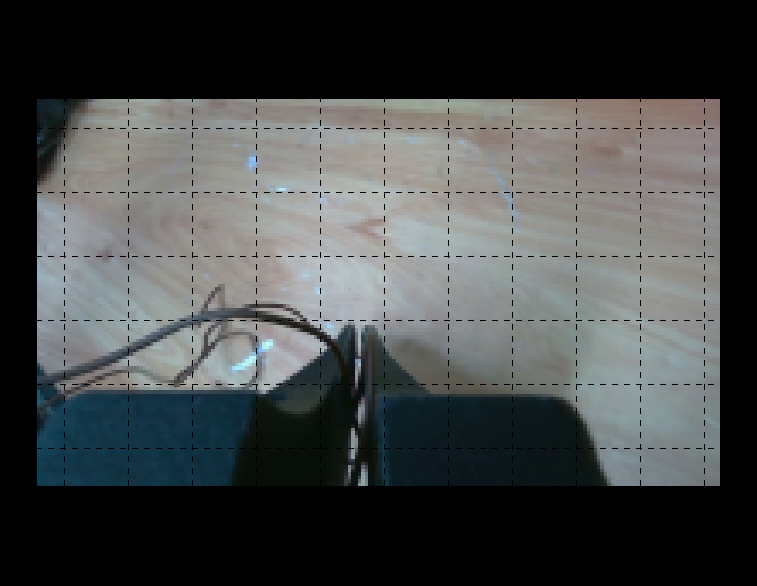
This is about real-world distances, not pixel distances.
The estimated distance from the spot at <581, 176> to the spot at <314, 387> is 14 cm.
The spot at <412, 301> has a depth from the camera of 16 cm.
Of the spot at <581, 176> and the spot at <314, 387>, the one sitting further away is the spot at <581, 176>.
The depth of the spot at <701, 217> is 12 cm.
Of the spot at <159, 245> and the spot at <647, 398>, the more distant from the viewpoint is the spot at <159, 245>.
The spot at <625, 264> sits 13 cm from the camera.
